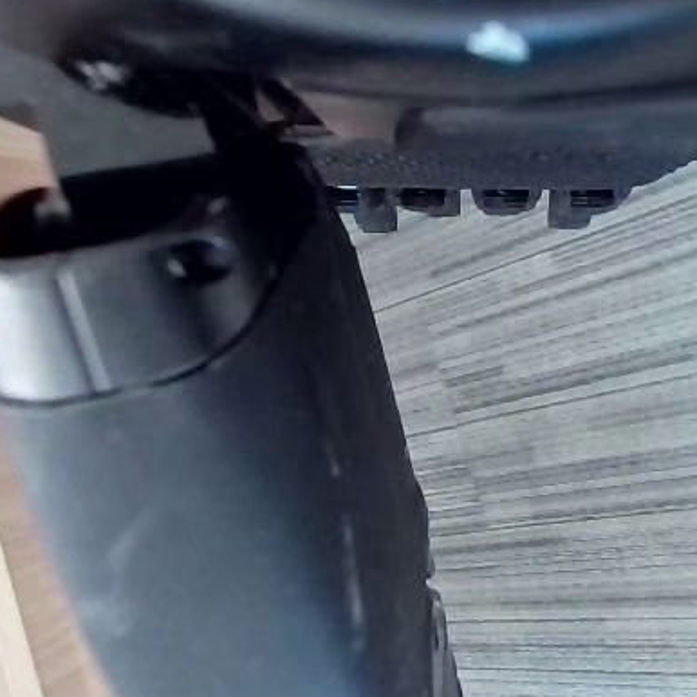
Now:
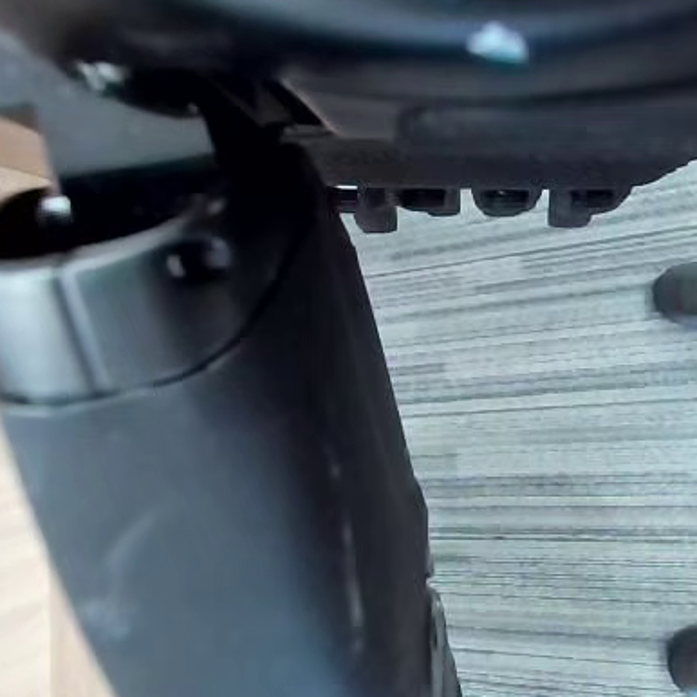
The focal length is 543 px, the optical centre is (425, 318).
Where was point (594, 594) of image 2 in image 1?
[688, 559]
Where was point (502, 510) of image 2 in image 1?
[585, 493]
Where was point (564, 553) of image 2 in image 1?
[651, 524]
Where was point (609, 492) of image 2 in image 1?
[685, 463]
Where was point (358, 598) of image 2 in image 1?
on the gripper
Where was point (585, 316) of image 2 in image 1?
[626, 299]
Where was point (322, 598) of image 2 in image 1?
on the gripper
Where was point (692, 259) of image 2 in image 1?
out of view
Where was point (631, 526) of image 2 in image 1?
out of view
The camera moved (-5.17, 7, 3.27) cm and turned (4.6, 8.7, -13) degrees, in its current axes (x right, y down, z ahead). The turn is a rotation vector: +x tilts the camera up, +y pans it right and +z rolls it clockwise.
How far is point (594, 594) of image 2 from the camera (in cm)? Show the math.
Match in image 1: (688, 559)
Lens distortion: small
With the camera's turn undone = (688, 559) rotated by (-4.6, -8.7, 13) degrees = (538, 643)
Disparity in x = 538 - 594 = -56 px
Pixels from centre = 538 - 425 = 113 px
Depth = (focal length · move right - pixels from centre · move ahead) / disparity = (543 · (-5.17) - 113 · 3.27) / (-56) = (-2807.31 - 369.51) / (-56) = -3176.82 / (-56) = 56.7 cm
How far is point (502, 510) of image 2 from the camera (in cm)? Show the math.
Match in image 1: (585, 493)
Lens distortion: small
With the camera's turn undone = (585, 493) rotated by (-4.6, -8.7, 13) degrees = (455, 559)
Disparity in y = 559 - 510 = 49 px
Pixels from centre = 559 - 318 = 241 px
Depth = (focal length · move down - pixels from centre · move ahead) / disparity = (543 · 7 - 241 · 3.27) / 49 = (3801 - 788.07) / 49 = 3012.93 / 49 = 61.5 cm
